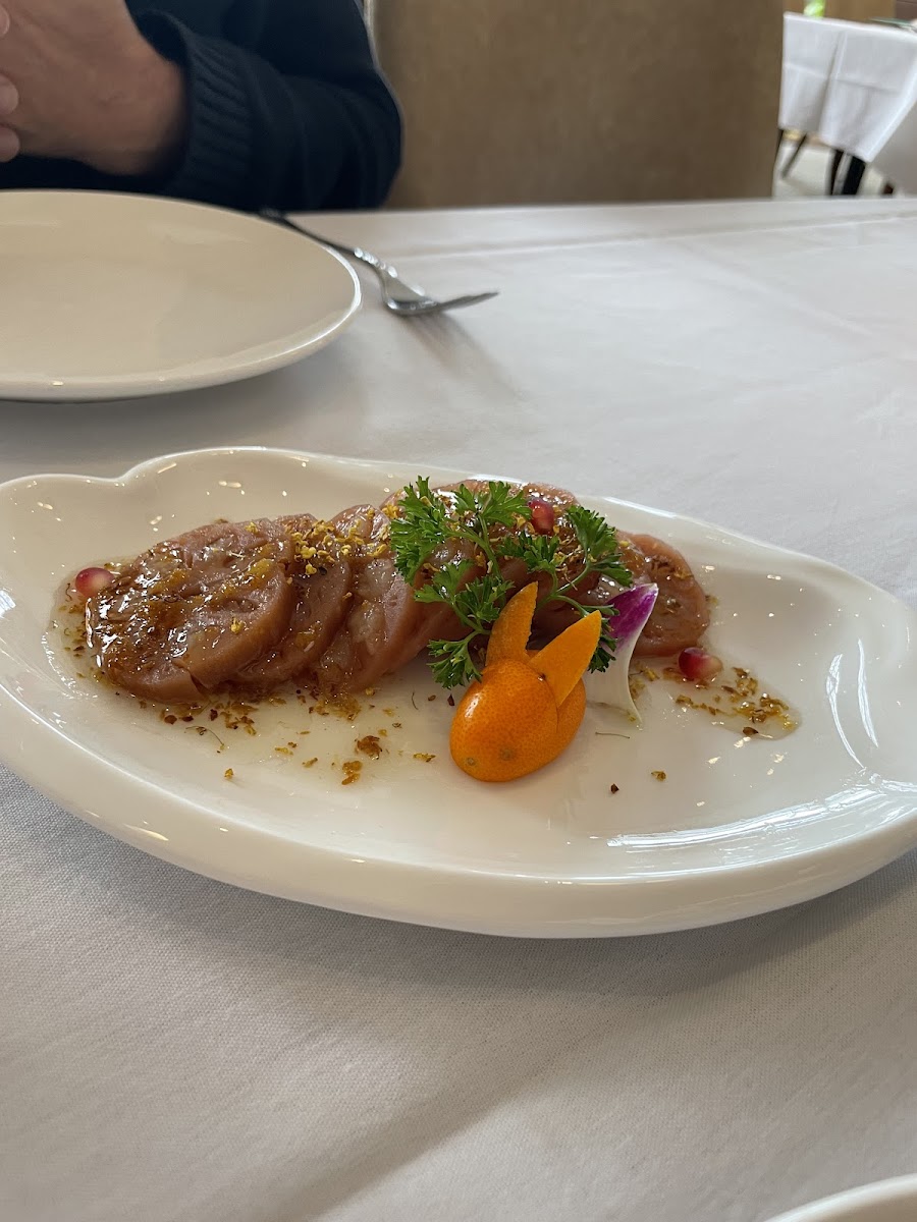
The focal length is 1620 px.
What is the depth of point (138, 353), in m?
0.686
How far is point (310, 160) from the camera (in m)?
0.943
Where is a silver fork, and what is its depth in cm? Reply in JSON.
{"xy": [386, 276], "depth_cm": 80.6}
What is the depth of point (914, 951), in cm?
49.6
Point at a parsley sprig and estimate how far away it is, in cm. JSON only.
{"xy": [482, 555], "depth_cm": 54.6}
